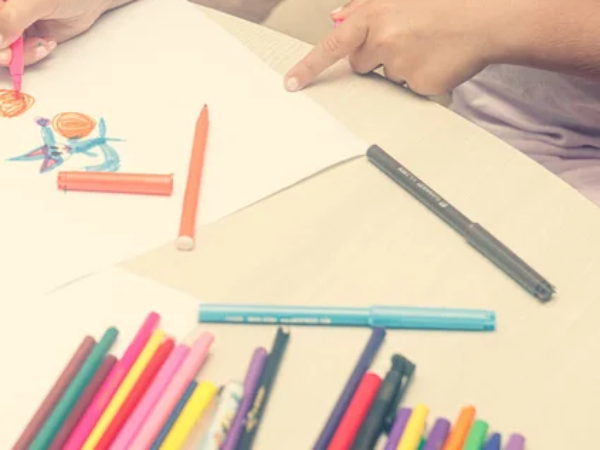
I want to know how far the blue marker cap located at x=433, y=318 is from the camera. Roughly is fine. Answer: 28 inches
What distance separates the white paper sheet located at x=80, y=77 from the camera? Roughly is fine. Answer: 34 inches
How far away from the viewer does the blue marker located at x=349, y=315 sit? Roughly is fine. Answer: 28 inches
What is the distance between the camera and the surface at x=196, y=166? Roughly is fine. Answer: 31 inches
Give me the depth of the orange marker cap located at x=117, y=182. Roughly is fine. Answer: 30 inches
Tell me the distance from the viewpoint to the black marker located at x=464, y=226. Roughly is fine. Answer: 30 inches
